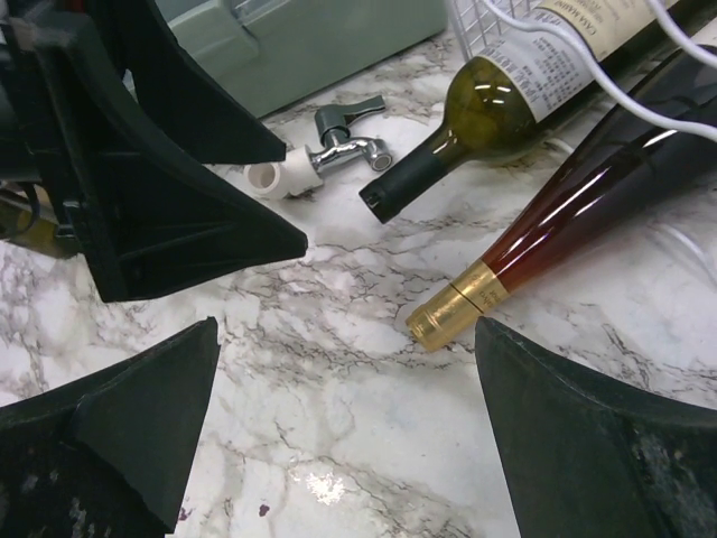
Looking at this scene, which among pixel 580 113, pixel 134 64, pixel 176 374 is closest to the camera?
pixel 176 374

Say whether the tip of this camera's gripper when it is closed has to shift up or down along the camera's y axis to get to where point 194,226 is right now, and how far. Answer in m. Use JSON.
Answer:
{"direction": "up", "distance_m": 0.038}

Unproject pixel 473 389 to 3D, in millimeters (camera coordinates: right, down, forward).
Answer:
(74, 77, 290)

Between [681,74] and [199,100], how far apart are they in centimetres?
25.6

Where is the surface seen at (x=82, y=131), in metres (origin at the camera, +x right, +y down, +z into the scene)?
(-0.085, -0.043, 0.132)

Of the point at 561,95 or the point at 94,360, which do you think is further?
the point at 94,360

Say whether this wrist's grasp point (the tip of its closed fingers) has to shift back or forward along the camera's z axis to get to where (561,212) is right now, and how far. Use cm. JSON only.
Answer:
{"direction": "forward", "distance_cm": 10.0}

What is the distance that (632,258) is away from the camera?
0.275m

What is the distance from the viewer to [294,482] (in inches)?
12.62

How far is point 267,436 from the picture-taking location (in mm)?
343

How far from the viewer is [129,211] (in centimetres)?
16.7

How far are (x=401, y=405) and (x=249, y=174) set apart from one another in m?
0.225

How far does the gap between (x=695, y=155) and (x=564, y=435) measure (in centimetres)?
21.4

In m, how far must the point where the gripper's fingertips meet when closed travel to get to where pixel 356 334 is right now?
0.192

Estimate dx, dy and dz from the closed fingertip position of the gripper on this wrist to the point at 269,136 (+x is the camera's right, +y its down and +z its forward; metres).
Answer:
(-0.049, -0.101, 0.113)

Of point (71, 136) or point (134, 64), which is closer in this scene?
point (71, 136)

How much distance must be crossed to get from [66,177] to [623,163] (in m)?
0.266

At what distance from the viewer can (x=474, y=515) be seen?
265mm

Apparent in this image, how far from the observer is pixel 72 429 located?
75mm

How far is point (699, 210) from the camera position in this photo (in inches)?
10.46

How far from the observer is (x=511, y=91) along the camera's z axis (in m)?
0.265

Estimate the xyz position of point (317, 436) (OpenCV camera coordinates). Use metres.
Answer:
(-0.033, 0.122, 0.325)

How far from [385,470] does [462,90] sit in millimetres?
259

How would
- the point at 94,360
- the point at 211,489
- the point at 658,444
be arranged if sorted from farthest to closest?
the point at 94,360, the point at 211,489, the point at 658,444

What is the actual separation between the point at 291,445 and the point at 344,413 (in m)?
0.050

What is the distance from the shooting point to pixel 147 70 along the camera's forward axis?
220 millimetres

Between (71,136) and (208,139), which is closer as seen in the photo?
(71,136)
